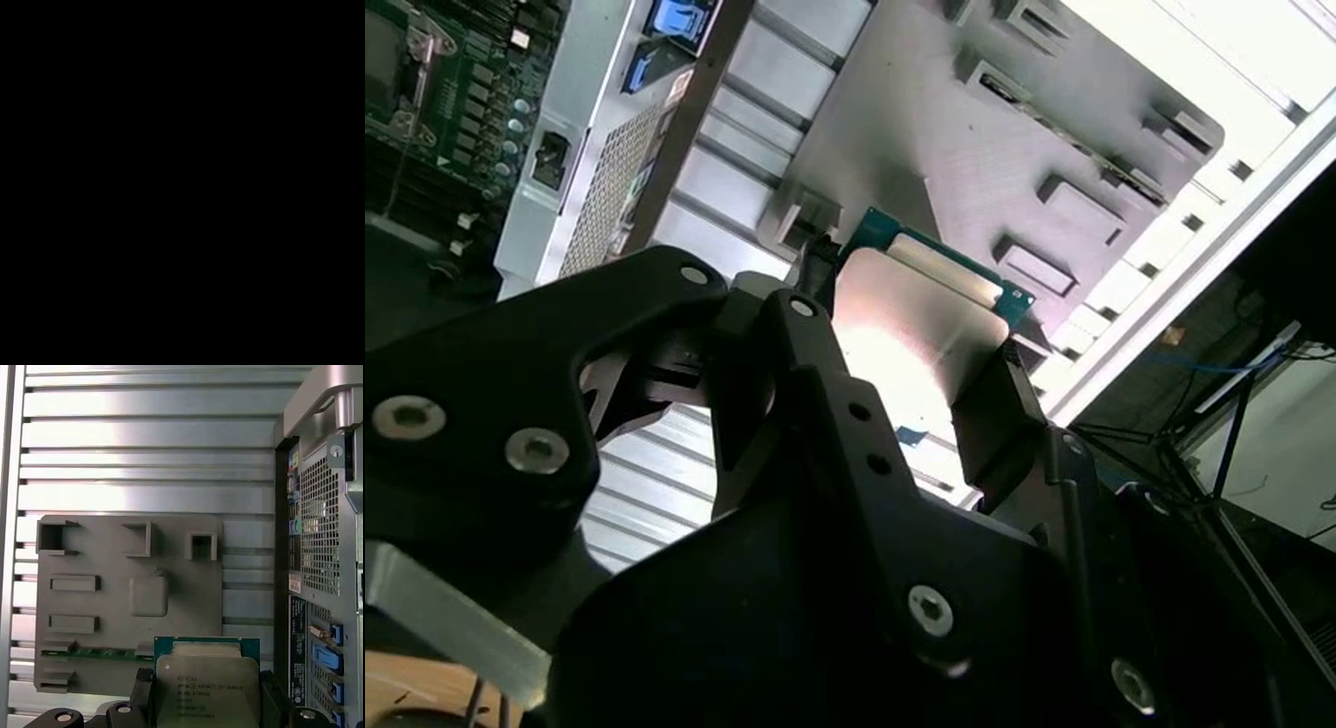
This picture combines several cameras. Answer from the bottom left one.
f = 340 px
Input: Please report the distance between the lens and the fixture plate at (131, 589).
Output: Approx. 26.1 centimetres.
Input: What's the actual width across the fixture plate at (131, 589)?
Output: Approx. 21.7 centimetres.
